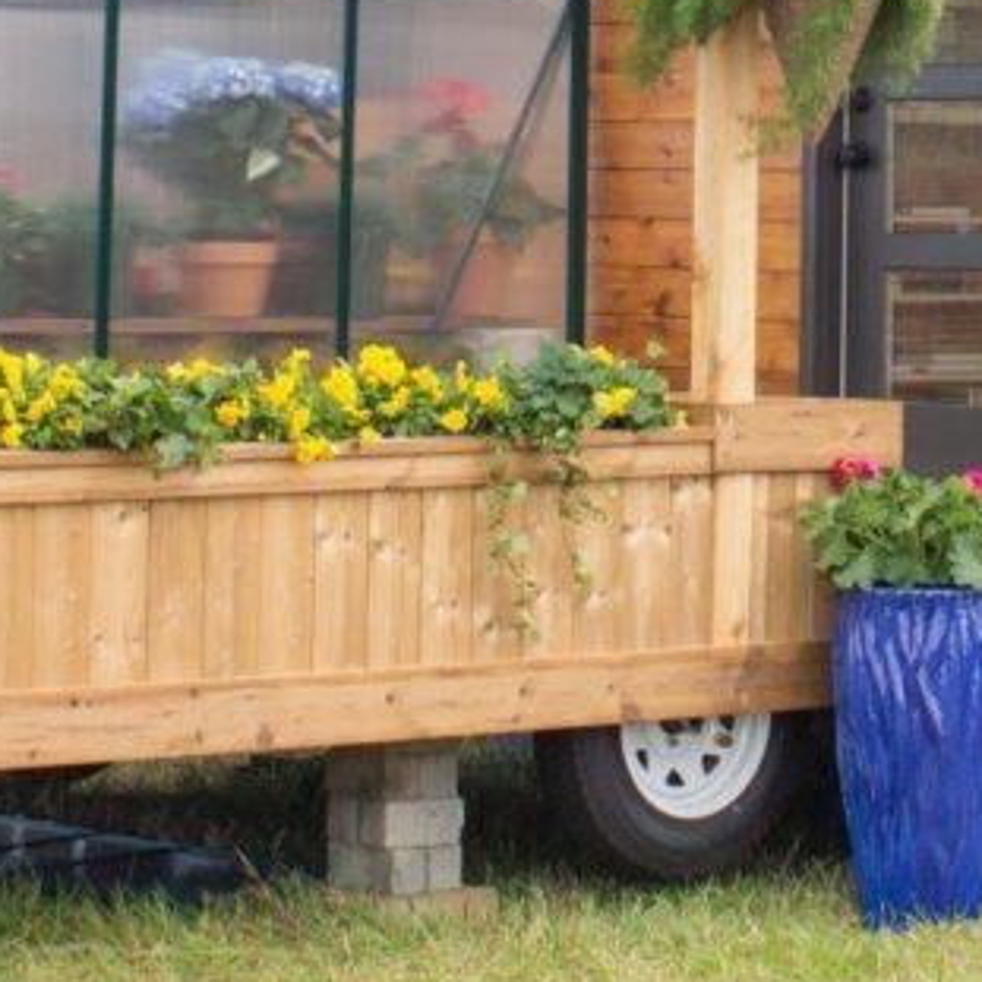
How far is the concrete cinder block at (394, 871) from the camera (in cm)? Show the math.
Edge pixels: (324, 871), (463, 872)
Physical size ≈ 32.3 cm
Size in pixels = sqrt((463 - 324)^2 + (872 - 871)^2) = 139 px
Focal length ≈ 4490 px
Distance = focal length * physical size / size in pixels = 4490 * 32.3 / 139 = 1043.4 cm
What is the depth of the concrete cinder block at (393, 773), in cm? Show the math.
Edge pixels: (324, 777), (460, 771)
Physical size ≈ 31.7 cm
Size in pixels = sqrt((460 - 324)^2 + (777 - 771)^2) = 136 px
Distance = focal length * physical size / size in pixels = 4490 * 31.7 / 136 = 1046.6 cm
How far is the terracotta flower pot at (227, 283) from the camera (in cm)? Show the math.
Edge pixels: (176, 264), (277, 264)
Physical size ≈ 24.1 cm
Size in pixels = 277 - 176 = 101 px
Distance = focal length * physical size / size in pixels = 4490 * 24.1 / 101 = 1071.4 cm
